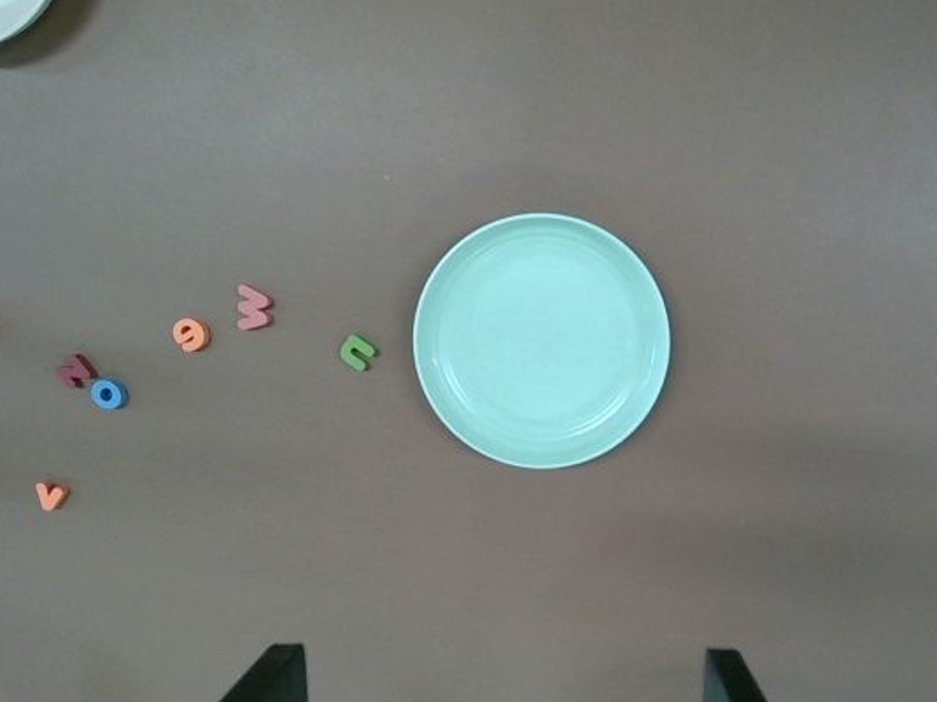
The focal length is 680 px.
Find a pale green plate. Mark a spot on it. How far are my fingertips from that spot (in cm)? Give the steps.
Where the fingertips would meet: at (511, 664), depth ~ 16.4 cm
Pale green plate: at (540, 340), depth ~ 54.4 cm
Ahead = object depth - fingertip depth = 54.4 - 16.4 = 38.0 cm
Right of the fingertips ~ -0.2 cm
Down from the fingertips ~ -12.2 cm
Straight-line distance = sqrt(ahead**2 + right**2 + down**2) = sqrt(38.0**2 + (-0.2)**2 + (-12.2)**2) = 39.9 cm
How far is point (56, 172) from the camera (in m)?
0.53
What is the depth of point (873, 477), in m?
0.57
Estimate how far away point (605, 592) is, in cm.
59.9
